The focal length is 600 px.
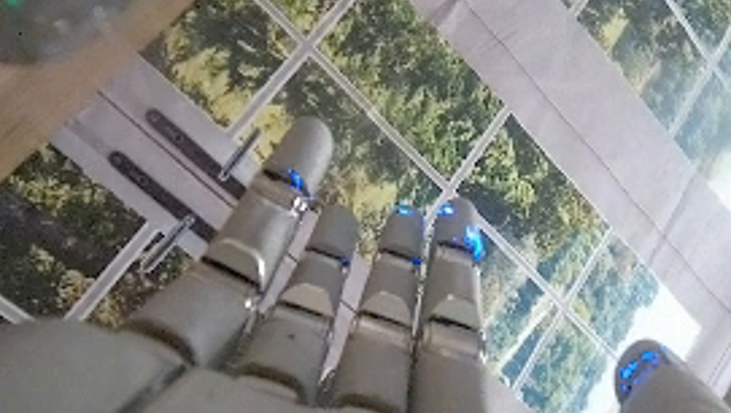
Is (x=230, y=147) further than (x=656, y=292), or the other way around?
(x=656, y=292)

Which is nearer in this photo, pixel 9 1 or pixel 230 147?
pixel 9 1

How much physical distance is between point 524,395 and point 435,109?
12.39 inches

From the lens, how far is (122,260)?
555 mm

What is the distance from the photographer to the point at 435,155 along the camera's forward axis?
25.73 inches

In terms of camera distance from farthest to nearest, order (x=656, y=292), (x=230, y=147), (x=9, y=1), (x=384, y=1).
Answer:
(x=656, y=292) > (x=384, y=1) > (x=230, y=147) > (x=9, y=1)

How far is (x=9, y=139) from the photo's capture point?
0.47 m

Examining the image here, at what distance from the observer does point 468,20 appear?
67.8cm

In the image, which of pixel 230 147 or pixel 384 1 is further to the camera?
pixel 384 1

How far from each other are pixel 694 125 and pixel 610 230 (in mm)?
195

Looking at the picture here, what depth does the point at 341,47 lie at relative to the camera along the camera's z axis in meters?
0.63

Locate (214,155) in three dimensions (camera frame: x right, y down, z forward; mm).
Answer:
(-132, -40, 585)

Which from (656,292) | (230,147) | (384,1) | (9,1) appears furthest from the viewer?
(656,292)

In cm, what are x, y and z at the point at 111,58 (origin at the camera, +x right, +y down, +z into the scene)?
(-19.1, -10.3, 51.9)

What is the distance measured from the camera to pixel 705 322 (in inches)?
29.34

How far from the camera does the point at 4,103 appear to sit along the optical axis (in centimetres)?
41.2

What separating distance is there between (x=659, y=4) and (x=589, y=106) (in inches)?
6.96

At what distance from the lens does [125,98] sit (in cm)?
56.7

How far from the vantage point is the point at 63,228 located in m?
0.54

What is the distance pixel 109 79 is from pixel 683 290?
68.4 centimetres

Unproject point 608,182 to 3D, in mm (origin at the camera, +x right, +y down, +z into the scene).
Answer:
(303, -27, 716)

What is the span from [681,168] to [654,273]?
0.14 metres

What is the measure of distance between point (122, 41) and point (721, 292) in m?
0.75
